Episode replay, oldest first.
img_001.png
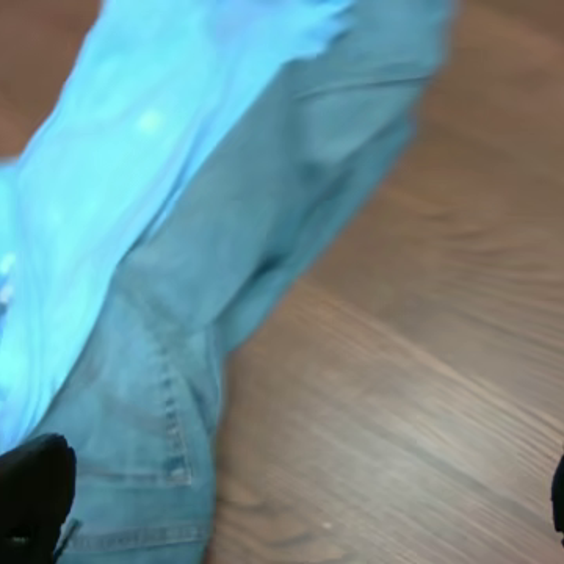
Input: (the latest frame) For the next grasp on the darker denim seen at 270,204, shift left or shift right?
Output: left
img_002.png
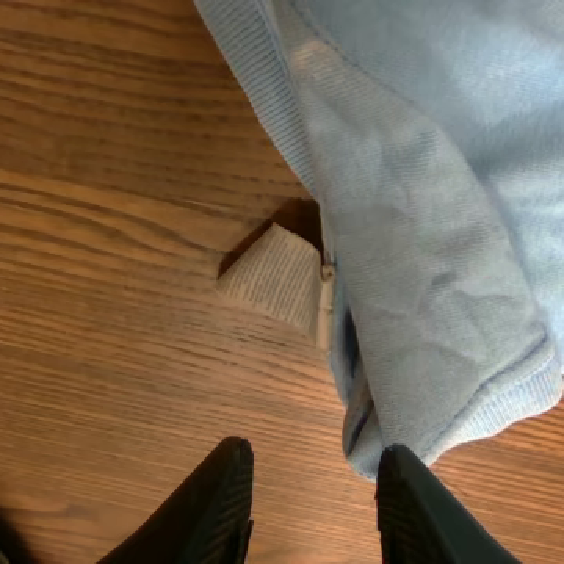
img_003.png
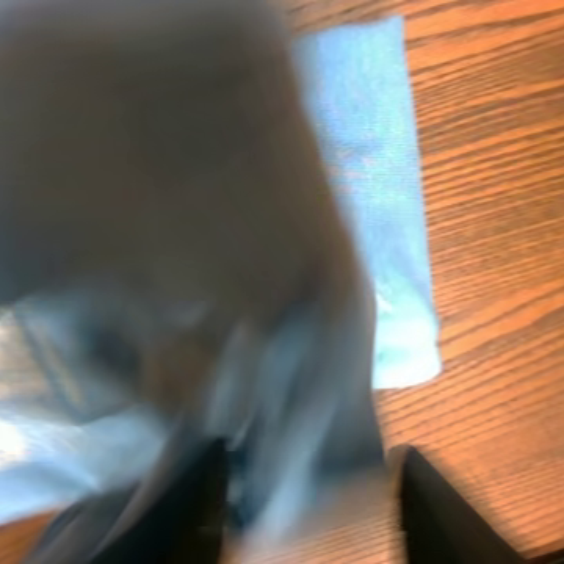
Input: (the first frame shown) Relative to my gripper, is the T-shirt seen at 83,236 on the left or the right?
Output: left
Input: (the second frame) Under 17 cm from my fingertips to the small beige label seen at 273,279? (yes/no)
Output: yes
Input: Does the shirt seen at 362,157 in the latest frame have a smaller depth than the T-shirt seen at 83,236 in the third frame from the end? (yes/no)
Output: yes
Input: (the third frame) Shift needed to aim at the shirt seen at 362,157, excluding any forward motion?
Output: right by 1.9 cm, up by 2.8 cm
